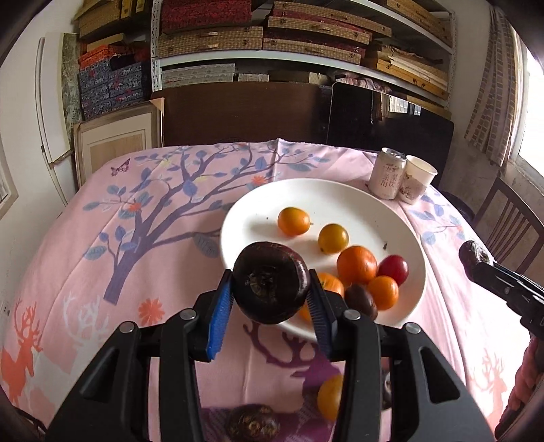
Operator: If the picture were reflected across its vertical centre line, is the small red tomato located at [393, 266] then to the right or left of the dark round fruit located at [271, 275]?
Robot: left
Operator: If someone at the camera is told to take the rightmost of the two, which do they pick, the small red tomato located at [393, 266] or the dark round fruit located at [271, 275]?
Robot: the small red tomato
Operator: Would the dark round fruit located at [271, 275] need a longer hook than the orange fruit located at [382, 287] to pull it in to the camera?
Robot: no
